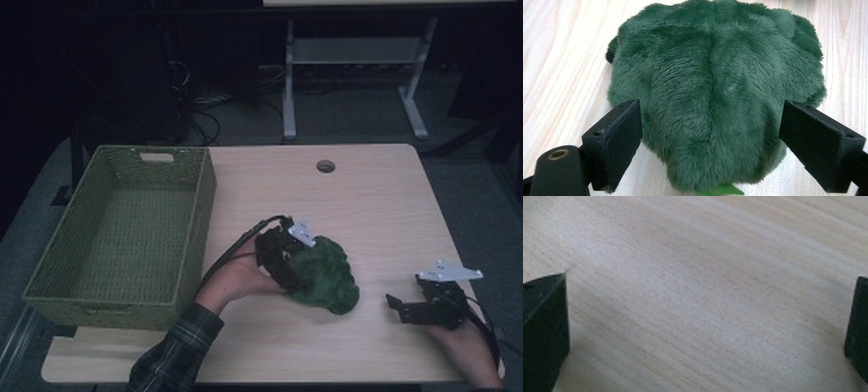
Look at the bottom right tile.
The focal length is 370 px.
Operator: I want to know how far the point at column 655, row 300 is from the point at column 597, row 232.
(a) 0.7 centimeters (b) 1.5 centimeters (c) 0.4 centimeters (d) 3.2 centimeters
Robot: (d) 3.2 centimeters
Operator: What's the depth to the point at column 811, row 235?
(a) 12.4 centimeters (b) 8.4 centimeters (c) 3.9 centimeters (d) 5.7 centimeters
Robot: (a) 12.4 centimeters
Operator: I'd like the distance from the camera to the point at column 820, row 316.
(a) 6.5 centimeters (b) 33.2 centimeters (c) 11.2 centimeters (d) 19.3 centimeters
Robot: (c) 11.2 centimeters
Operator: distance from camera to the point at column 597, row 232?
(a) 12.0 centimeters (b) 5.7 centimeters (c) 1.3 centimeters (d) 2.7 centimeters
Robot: (a) 12.0 centimeters
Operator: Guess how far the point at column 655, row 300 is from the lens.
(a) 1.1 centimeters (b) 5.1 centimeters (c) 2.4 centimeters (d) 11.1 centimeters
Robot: (d) 11.1 centimeters
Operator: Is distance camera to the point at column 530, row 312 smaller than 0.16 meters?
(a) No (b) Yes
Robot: (b) Yes
